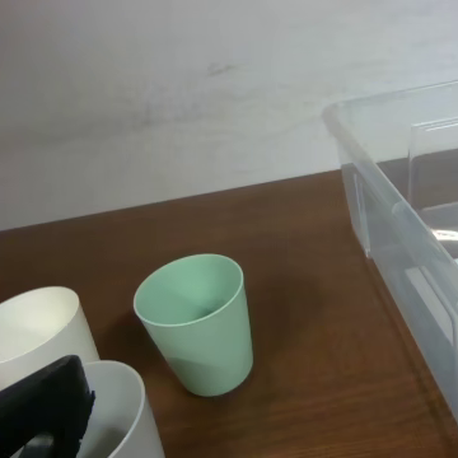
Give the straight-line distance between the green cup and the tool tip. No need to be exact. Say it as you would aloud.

Twenty-five centimetres.

